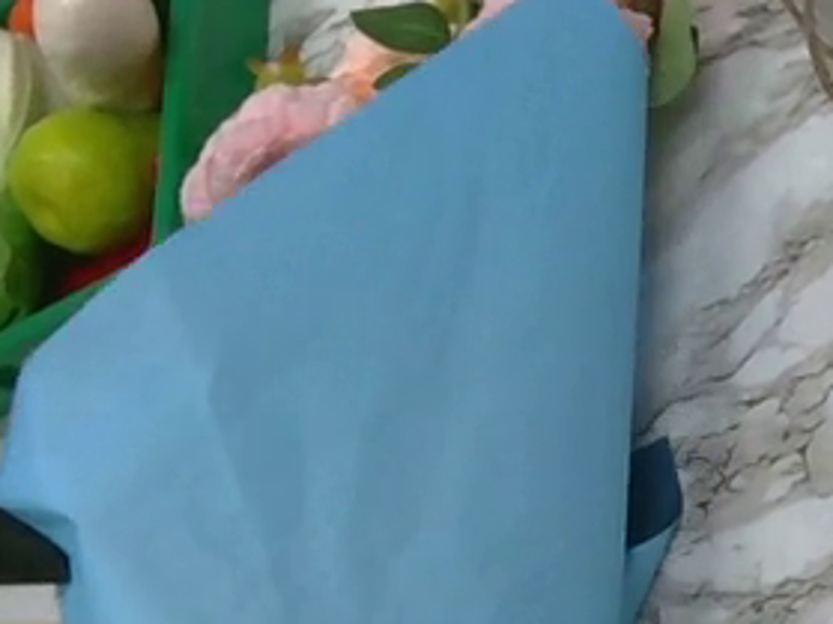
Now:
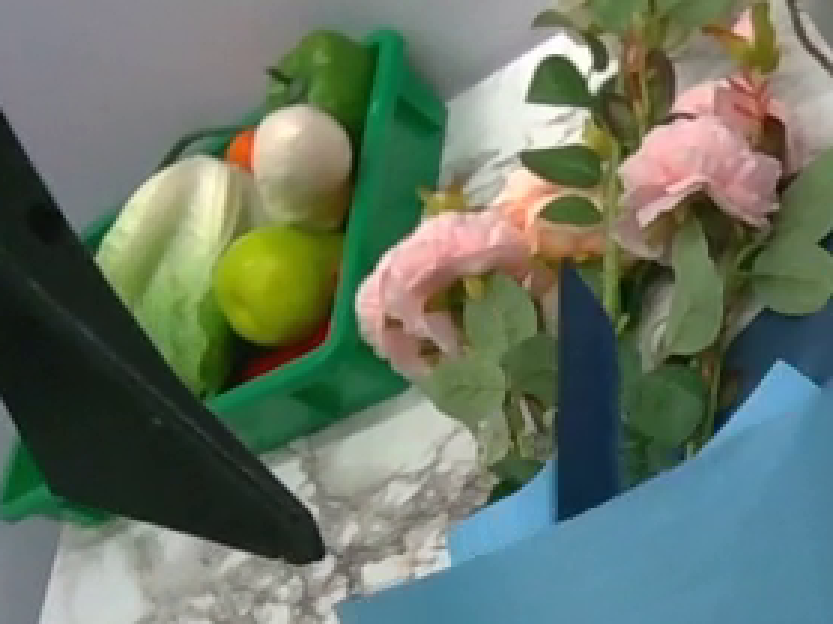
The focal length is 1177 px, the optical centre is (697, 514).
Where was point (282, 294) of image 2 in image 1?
[91, 190]
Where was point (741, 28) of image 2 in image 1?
out of view
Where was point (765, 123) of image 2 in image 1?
out of view
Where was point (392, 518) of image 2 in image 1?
hidden
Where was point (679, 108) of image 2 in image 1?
out of view
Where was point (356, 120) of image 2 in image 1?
out of view
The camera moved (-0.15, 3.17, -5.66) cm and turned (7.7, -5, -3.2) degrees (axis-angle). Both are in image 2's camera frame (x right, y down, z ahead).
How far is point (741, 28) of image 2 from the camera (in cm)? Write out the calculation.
In image 1: out of view, so can't triangulate
Estimated depth ≈ 53.9 cm
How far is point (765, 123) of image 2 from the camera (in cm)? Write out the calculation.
In image 1: out of view, so can't triangulate
Estimated depth ≈ 52.6 cm
